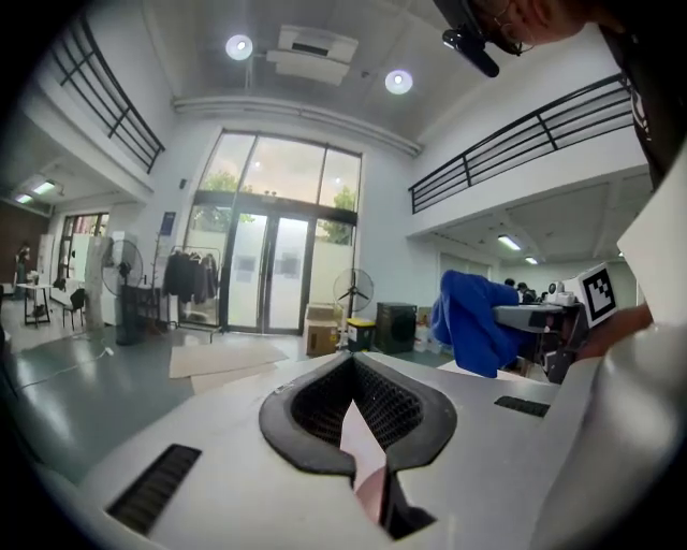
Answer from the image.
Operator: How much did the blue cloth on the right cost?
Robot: The photo doesn't show what the blue cloth cost, so I can't tell.
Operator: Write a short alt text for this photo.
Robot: A fisheye view from a gripper shows a bright, high-ceilinged room with tall glass doors and black-railed balconies.
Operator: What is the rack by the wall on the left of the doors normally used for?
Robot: Hanging clothes
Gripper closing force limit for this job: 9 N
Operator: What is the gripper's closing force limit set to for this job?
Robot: The closing force limit is set to 9 N.
Operator: From where this photo was taken, how far away is the standing fan located at (353, 291)?
Robot: 9.5 feet
